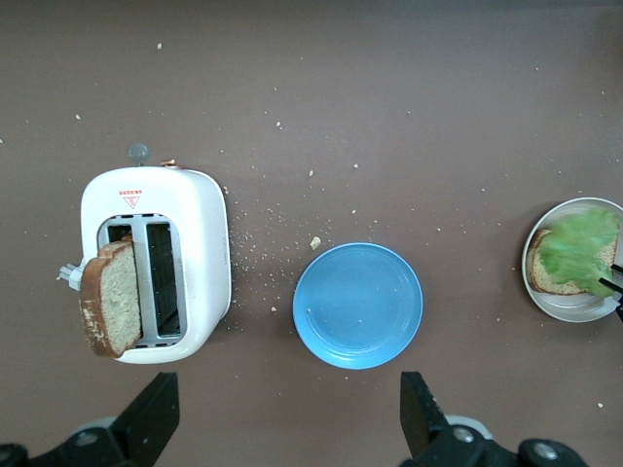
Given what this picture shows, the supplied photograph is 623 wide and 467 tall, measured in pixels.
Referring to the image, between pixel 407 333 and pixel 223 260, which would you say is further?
pixel 407 333

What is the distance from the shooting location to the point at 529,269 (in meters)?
0.583

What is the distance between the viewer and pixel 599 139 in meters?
0.584

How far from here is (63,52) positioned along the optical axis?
1.729 feet

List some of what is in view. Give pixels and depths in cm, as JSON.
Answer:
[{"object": "blue plate", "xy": [358, 305], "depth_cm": 58.8}, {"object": "white toaster", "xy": [199, 225], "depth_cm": 41.8}]

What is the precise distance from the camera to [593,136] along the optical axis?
0.583 metres

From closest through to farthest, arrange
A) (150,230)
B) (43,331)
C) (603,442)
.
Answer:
(150,230), (43,331), (603,442)

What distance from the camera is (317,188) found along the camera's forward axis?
570mm

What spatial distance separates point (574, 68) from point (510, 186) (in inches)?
7.84

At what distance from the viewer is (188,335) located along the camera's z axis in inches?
16.40

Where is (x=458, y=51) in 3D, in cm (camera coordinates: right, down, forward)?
(21.3, -27.8, 55.6)

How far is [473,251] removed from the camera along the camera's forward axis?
0.596 metres

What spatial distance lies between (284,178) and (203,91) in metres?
0.170

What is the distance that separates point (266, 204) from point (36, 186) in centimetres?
33.6

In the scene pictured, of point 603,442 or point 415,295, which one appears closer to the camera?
point 415,295

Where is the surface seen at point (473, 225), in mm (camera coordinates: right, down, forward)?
(249, -20, 590)

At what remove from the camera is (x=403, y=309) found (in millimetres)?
588

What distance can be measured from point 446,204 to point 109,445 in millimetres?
559
